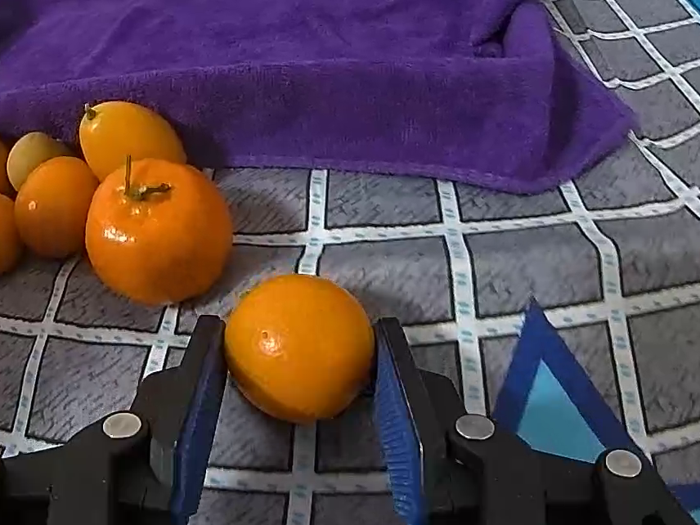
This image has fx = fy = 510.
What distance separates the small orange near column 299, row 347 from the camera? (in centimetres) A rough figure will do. 10 centimetres.
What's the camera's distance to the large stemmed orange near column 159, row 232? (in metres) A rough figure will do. 0.13 metres.
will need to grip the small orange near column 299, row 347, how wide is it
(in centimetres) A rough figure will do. 3 centimetres.
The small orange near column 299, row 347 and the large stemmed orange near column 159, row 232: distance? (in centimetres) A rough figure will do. 5 centimetres.
